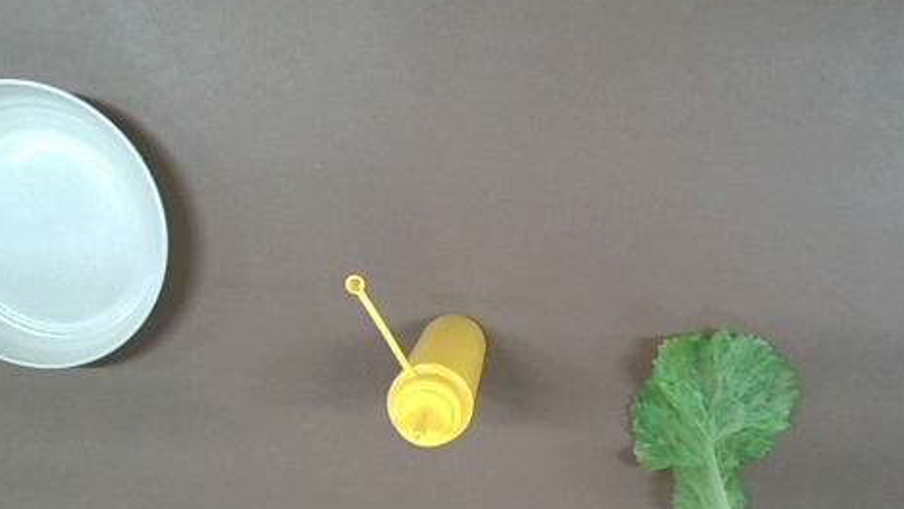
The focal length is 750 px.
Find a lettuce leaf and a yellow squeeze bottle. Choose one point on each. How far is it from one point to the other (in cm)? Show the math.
Lettuce leaf: pixel (719, 394), depth ≈ 52.6 cm
Yellow squeeze bottle: pixel (432, 394), depth ≈ 40.0 cm
Difference across the image ≈ 19.3 cm
Depth difference = 52.6 − 40.0 = 12.6 cm
Total distance = √(difference across the image² + depth difference²) = √(19.3² + 12.6²) = 23.0 cm
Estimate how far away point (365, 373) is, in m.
0.555
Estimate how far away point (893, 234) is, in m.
0.513
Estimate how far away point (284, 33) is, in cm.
50.0
